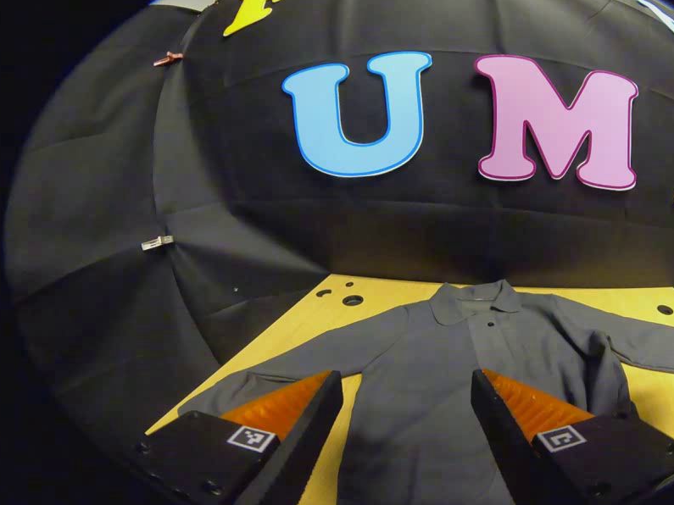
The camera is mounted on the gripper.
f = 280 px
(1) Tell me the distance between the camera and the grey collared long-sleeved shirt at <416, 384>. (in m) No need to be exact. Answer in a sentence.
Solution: From where the picture was taken, the grey collared long-sleeved shirt at <416, 384> is about 0.36 m away.
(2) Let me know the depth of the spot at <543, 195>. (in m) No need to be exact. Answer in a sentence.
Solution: The estimated depth of the spot at <543, 195> from the camera is 0.41 m.
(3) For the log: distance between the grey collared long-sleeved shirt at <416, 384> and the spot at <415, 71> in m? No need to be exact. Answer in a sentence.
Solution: A straight line from the grey collared long-sleeved shirt at <416, 384> to the spot at <415, 71> would be 0.64 m long.
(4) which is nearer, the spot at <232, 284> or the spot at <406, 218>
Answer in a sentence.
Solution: Looking at the spot at <232, 284> and the spot at <406, 218>, the camera sits closer to the spot at <406, 218>.
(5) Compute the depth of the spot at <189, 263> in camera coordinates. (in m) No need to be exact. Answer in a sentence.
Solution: The camera is separated from the spot at <189, 263> by 0.76 m.
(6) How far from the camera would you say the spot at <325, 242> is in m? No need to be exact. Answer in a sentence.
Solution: Seen from the camera, the spot at <325, 242> lies at a depth of 0.75 m.
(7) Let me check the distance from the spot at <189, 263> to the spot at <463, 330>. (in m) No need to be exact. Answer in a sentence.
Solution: The spot at <189, 263> and the spot at <463, 330> sit about 0.77 m from each other.
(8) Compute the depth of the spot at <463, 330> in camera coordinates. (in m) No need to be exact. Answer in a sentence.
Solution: Measured from the camera, the spot at <463, 330> is 0.47 m away.
